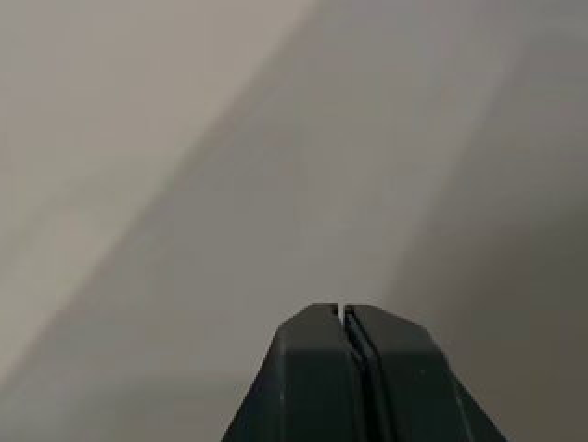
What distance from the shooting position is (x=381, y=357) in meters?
0.072

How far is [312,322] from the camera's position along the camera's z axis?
8.2cm

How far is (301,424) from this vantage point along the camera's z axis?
6.5cm

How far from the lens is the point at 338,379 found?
70mm
